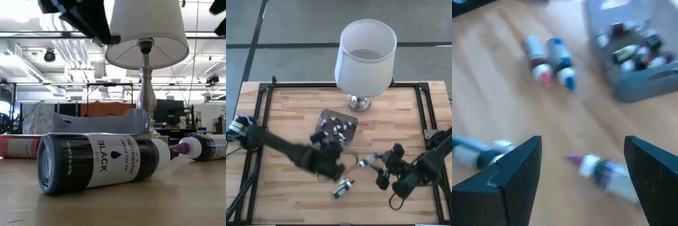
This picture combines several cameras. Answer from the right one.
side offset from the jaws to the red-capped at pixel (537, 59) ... 6.6 centimetres left.
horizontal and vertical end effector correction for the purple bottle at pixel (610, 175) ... 3.8 centimetres right, 9.7 centimetres down.
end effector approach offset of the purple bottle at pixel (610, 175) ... 10.4 centimetres.
